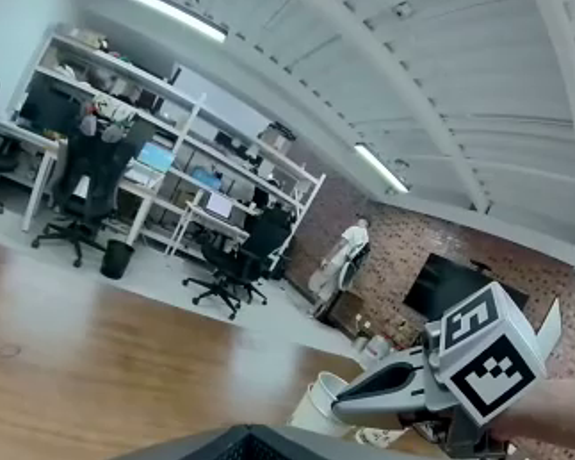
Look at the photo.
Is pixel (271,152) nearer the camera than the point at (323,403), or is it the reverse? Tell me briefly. The point at (323,403) is closer.
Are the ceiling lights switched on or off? Switched on
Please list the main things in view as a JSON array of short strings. ["wooden tabletop", "office chairs", "desks", "shelving", "laptops", "black waste bin", "wall-mounted screen", "brick wall", "ceiling lights", "white container", "gripper with black-and-white square markers", "hand or arm"]
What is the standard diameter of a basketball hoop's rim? 18 inches (about 46 cm)
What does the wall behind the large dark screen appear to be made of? Brick
